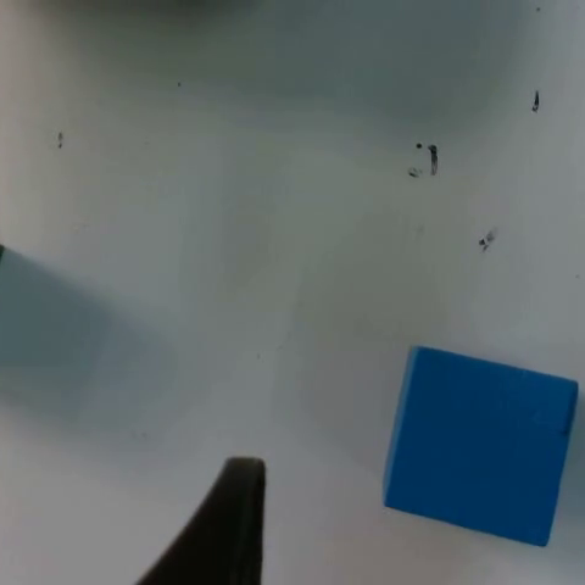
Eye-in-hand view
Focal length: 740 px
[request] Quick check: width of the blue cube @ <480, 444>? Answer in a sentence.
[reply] The estimated width of the blue cube @ <480, 444> is 5.1 centimeters.
